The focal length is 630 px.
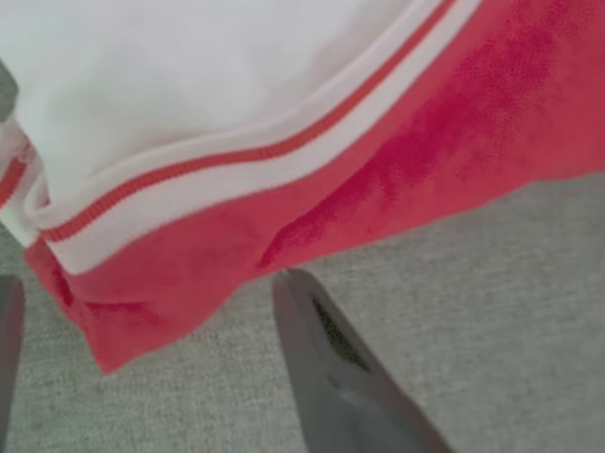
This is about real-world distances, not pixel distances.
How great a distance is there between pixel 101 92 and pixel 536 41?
9.9 centimetres

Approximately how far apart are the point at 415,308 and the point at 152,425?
71 mm

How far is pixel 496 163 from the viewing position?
15.5 centimetres

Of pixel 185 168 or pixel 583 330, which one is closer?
pixel 185 168

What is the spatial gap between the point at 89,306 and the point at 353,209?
64mm

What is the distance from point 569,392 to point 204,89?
12.5 cm

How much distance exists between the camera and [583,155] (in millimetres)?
165

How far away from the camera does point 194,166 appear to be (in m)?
0.130

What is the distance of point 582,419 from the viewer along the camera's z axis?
0.186 meters

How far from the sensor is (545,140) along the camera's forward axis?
158 millimetres

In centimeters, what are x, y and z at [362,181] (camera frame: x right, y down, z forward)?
(1.3, -1.0, 14.8)

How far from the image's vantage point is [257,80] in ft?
0.437

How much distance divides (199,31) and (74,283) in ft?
0.198

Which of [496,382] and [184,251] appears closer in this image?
[184,251]

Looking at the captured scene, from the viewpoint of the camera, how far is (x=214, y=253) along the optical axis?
0.449ft

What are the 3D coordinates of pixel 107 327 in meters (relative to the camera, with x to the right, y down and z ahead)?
(-0.044, 0.023, 0.138)

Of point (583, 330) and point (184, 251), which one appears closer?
point (184, 251)

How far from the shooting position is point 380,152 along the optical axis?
148 millimetres

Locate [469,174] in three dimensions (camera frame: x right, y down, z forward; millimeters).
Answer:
(37, -12, 154)

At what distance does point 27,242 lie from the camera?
133mm

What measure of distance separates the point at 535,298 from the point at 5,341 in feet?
0.440
